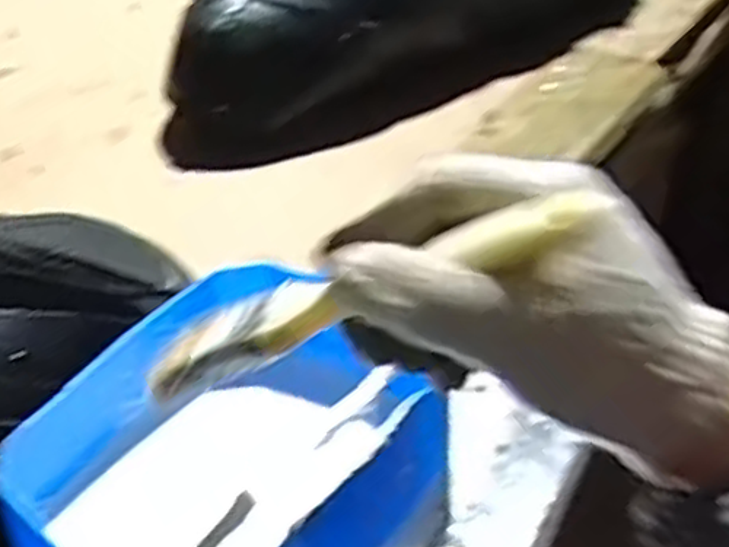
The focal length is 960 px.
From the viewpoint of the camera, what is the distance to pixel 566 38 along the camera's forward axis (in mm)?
947

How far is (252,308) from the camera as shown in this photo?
344mm

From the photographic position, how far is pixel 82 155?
0.804 metres

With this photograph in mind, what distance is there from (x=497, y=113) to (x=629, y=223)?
572mm

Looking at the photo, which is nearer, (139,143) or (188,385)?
(188,385)

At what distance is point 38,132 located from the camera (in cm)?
84.0

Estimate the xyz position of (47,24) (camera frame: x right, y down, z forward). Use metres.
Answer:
(-0.345, -0.273, 1.020)

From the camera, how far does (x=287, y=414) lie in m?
0.466

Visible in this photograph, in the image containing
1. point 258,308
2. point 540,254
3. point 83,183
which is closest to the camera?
point 540,254

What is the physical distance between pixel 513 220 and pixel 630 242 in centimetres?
4.0

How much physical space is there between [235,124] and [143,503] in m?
0.447

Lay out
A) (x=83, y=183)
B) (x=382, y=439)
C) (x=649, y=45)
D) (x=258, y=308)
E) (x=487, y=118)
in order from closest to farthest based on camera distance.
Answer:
(x=258, y=308) → (x=382, y=439) → (x=83, y=183) → (x=487, y=118) → (x=649, y=45)

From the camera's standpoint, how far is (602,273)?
0.290m

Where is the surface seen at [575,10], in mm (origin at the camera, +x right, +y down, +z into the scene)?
(196, -248, 946)

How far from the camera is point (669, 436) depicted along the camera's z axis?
0.963 ft

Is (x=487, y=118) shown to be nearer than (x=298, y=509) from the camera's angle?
No

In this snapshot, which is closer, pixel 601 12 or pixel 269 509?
pixel 269 509

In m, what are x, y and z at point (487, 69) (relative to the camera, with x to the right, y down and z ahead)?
(0.110, -0.186, 0.901)

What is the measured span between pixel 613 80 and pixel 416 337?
26.27 inches

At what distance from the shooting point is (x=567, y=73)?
3.070ft

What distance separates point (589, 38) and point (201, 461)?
0.663m

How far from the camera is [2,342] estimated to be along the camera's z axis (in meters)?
0.440

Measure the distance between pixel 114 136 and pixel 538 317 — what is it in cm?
62.5
